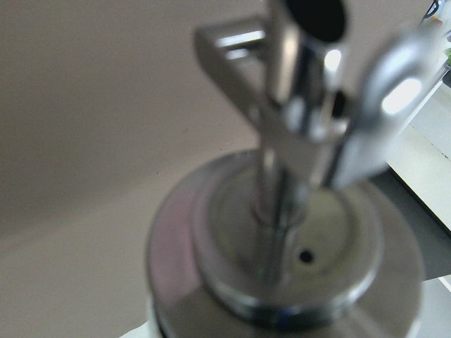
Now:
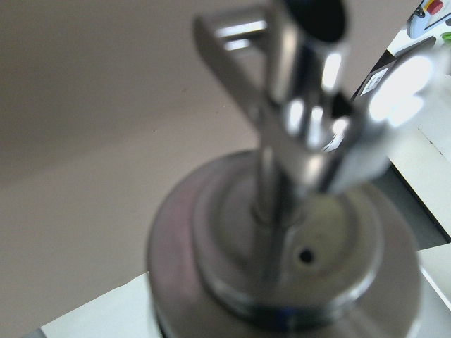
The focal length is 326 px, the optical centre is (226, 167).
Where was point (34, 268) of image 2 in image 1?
[44, 317]
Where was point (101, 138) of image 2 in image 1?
[104, 184]
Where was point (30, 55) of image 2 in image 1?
[27, 112]
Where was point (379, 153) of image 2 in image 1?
moved
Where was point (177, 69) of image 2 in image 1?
[177, 111]
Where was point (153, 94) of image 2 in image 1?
[155, 138]
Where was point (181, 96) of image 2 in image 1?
[183, 137]
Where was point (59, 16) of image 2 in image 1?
[53, 73]
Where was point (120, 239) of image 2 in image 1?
[131, 281]
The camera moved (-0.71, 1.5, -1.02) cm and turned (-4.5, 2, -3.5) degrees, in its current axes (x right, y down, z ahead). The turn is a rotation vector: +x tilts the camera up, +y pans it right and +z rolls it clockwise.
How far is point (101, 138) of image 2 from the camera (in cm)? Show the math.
Same point in image 1: (104, 184)
Lens distortion: small
With the camera's turn undone = (104, 184) rotated by (4.5, -2, 3.5) degrees = (91, 151)
Parallax in y = 151 − 138 = 13 px
Pixels from centre = 151 − 167 = -16 px
Depth = (focal length × move down − pixels from centre × move ahead) ÷ parallax = (326 × 1.5 − (-16) × (-1.02)) ÷ 13 = (489 − 16.32) ÷ 13 = 472.68 ÷ 13 = 36.4 cm
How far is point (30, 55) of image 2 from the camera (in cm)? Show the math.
Same point in image 1: (27, 112)
Lens distortion: small
With the camera's turn undone = (27, 112) rotated by (4.5, -2, 3.5) degrees = (12, 71)
Parallax in x = 12 − 30 = -18 px
Pixels from centre = 12 − 226 = -214 px
Depth = (focal length × move right − pixels from centre × move ahead) ÷ parallax = (326 × (-0.71) − (-214) × (-1.02)) ÷ (-18) = (-231.46 − 218.28) ÷ (-18) = -449.74 ÷ (-18) = 25.0 cm
